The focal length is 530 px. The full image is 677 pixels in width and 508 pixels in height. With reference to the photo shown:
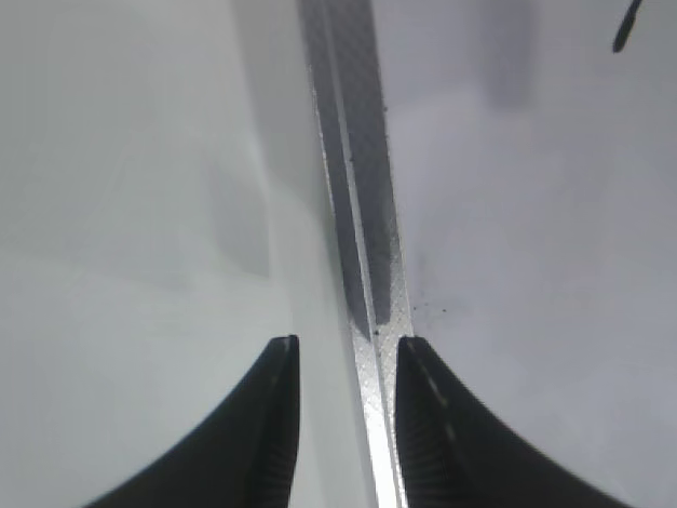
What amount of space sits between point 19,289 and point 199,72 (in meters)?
0.077

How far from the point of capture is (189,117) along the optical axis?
13.6 cm

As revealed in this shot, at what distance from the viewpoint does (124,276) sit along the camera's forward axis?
0.147 meters

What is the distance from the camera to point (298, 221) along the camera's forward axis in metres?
0.142

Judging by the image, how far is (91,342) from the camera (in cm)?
15.2

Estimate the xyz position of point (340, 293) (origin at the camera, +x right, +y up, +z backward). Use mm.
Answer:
(1, -11, -147)

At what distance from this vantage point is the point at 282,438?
0.093 m

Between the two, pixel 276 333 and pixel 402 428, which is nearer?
pixel 402 428

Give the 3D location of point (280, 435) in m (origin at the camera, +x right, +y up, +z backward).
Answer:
(-0.010, -0.030, -0.089)

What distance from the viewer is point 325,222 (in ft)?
0.466

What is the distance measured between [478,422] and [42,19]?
0.133 meters

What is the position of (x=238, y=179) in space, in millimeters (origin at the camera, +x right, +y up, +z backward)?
(-27, 20, -140)

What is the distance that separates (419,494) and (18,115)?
12.9 cm

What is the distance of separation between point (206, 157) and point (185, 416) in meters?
0.076

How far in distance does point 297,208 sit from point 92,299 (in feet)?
0.206

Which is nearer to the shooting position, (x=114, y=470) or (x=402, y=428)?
(x=402, y=428)

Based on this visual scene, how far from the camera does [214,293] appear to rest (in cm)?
14.8

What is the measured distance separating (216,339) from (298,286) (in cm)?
2.8

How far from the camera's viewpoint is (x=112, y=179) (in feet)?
0.461

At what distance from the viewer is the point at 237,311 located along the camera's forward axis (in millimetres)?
149
